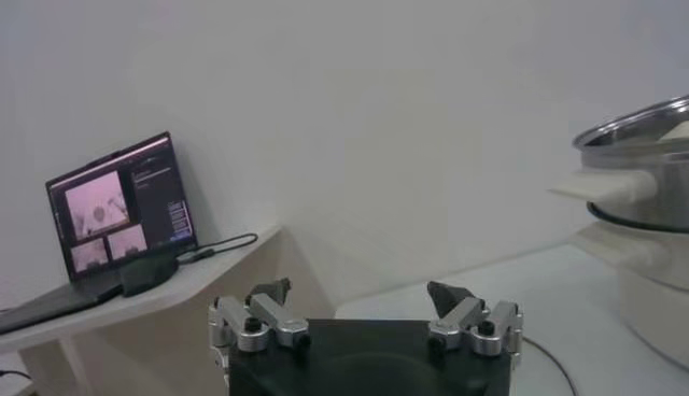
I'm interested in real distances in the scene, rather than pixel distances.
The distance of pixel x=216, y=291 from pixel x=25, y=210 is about 527 millimeters.
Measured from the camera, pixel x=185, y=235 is 737 millimeters away.
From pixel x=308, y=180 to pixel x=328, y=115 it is 134 millimeters.
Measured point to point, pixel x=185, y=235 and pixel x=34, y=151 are 447 millimeters apart.
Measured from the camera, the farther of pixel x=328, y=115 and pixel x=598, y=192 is pixel x=328, y=115.
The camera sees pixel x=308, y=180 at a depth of 717 millimeters.
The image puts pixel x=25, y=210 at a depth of 856 millimeters.
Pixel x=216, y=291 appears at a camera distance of 796 millimeters.
